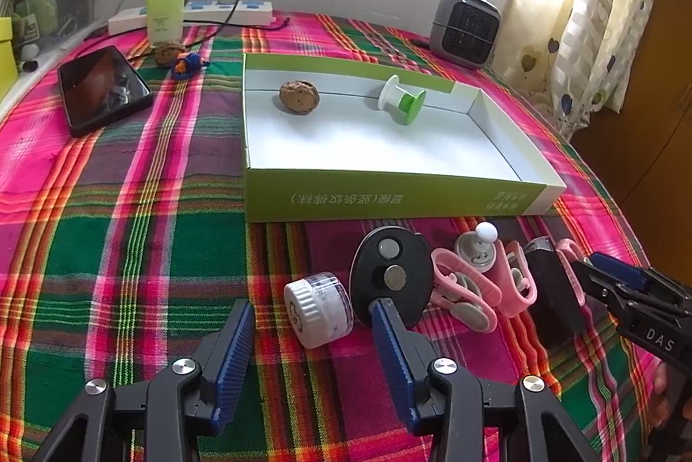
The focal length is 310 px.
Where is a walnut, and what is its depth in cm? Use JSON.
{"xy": [300, 96], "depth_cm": 20.8}
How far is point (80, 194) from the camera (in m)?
0.147
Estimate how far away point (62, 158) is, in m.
0.161
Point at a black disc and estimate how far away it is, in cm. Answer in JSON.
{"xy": [370, 266], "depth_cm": 12.9}
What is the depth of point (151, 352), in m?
0.108
